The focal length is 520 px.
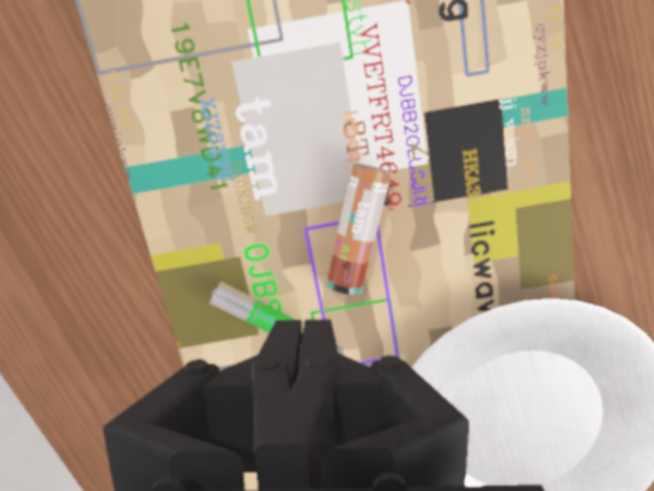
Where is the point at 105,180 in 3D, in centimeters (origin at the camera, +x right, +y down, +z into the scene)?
(-12.2, -3.5, 29.0)

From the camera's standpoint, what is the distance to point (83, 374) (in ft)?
1.053

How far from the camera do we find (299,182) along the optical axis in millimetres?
289

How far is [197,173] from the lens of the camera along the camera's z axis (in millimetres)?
288

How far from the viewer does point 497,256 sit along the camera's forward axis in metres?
0.301

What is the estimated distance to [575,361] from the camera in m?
0.314

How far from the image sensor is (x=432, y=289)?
0.306 meters

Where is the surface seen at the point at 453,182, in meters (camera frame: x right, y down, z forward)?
(0.071, -0.035, 0.290)

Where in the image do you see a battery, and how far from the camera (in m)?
(357, 228), 0.275 m

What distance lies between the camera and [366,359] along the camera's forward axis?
31.8cm

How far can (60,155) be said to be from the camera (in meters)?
0.287

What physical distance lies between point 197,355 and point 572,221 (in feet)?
0.780

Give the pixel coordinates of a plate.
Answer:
(558, 406)
